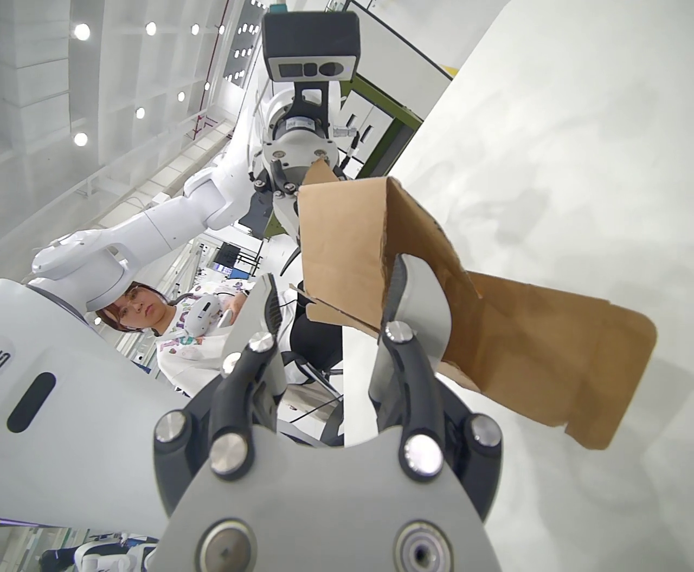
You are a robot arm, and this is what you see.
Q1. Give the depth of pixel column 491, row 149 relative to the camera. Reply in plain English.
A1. 0.322 m from the camera.

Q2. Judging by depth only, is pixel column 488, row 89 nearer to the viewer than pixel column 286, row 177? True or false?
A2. false

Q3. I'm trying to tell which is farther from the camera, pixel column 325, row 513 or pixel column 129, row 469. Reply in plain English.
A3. Pixel column 129, row 469 is the more distant one.

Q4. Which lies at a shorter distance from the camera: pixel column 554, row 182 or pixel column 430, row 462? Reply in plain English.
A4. Pretty sure it's pixel column 430, row 462.

